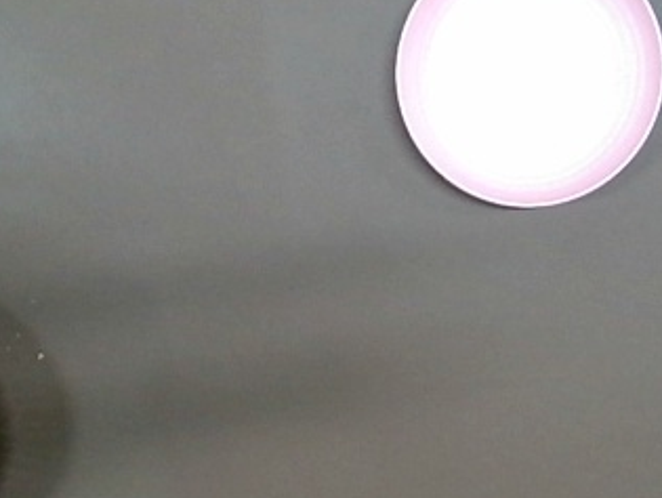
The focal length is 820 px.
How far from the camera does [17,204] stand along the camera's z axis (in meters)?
0.68

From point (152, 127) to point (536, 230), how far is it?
1.020ft

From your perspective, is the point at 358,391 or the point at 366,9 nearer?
the point at 366,9

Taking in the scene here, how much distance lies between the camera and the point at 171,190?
0.66 m

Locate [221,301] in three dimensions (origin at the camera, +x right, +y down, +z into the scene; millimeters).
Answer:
(-86, 42, 665)

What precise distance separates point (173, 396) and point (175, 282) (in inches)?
3.73

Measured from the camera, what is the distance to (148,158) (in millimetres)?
655

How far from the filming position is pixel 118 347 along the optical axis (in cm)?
68.2

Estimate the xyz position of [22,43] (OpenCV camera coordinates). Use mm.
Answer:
(-239, -161, 655)

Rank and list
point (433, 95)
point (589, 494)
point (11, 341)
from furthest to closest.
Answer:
point (11, 341) → point (589, 494) → point (433, 95)

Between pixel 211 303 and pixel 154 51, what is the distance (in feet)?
0.66

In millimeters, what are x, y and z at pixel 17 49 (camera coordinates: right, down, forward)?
(-243, -156, 656)

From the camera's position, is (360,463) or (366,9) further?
(360,463)

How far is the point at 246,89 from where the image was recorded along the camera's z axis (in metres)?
0.64

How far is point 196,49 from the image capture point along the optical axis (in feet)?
2.09

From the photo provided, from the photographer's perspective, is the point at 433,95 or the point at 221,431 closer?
the point at 433,95

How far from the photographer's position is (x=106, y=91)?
651mm

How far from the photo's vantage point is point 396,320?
0.65 m

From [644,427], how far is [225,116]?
16.29 inches

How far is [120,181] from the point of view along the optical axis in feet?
2.17

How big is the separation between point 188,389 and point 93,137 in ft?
0.71

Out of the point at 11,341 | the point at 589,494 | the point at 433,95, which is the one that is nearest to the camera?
the point at 433,95

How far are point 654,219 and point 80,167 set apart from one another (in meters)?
0.45
